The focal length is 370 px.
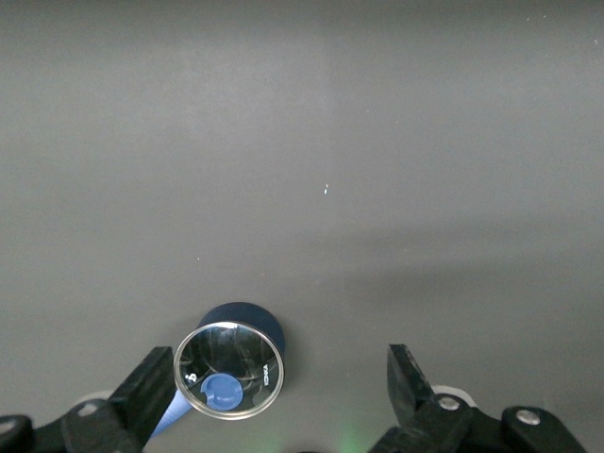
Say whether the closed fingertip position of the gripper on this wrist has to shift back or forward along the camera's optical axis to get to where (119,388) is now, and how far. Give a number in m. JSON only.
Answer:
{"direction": "back", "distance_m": 0.047}

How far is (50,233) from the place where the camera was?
603mm

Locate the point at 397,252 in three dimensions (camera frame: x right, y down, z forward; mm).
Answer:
(152, 36, 598)

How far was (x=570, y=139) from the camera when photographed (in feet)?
1.81

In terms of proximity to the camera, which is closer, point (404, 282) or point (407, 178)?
point (407, 178)

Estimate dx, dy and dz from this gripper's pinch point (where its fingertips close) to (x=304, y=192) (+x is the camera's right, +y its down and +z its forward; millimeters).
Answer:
(9, -122, 415)

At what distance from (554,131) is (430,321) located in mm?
354

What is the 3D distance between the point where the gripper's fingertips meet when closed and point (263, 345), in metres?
0.42

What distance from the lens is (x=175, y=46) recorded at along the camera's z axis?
0.53 m

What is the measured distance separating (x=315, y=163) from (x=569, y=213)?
16.24 inches

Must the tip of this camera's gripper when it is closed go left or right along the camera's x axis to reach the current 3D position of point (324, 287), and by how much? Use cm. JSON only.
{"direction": "right", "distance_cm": 4.2}

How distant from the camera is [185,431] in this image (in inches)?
27.13

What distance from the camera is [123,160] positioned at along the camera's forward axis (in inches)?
22.55

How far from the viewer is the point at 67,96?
55.2 cm

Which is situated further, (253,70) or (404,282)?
(404,282)

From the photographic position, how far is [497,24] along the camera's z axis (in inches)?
20.33

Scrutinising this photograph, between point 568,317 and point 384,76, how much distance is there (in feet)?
1.67

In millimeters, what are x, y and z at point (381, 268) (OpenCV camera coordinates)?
(127, 63, 605)

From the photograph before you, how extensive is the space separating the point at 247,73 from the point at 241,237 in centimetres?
25.2

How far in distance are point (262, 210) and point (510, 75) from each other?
42.1 cm

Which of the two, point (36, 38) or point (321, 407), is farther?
point (321, 407)

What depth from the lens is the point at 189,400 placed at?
0.57 m

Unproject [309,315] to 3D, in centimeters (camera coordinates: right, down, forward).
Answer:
(0.7, 14.6, 62.8)

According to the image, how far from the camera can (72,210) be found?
0.59m

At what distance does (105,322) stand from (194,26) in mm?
508
